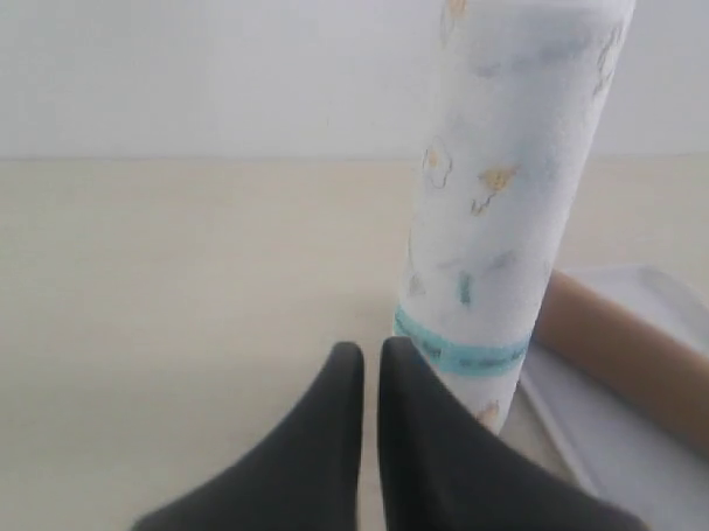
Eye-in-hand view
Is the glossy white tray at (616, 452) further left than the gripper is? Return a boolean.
false
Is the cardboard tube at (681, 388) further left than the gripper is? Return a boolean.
false
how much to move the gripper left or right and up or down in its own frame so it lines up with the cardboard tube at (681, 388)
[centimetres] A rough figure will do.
right: 19 cm, down: 13 cm
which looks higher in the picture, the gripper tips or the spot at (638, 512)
the gripper tips
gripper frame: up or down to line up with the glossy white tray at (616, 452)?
down
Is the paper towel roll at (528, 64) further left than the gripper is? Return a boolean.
false
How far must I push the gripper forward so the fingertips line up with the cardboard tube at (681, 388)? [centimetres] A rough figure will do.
20 cm
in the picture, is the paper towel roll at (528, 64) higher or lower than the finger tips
higher
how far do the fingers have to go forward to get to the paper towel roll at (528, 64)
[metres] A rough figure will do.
0.14 m
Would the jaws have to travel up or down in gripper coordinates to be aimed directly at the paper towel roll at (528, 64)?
up
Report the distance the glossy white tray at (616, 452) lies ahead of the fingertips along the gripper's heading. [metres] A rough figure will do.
0.19 m
